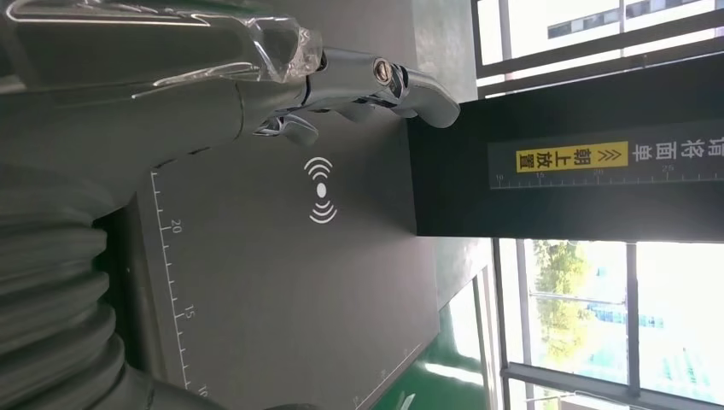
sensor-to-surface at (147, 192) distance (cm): 18.3
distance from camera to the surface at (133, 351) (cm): 17.8
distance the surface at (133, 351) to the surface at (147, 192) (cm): 7.8
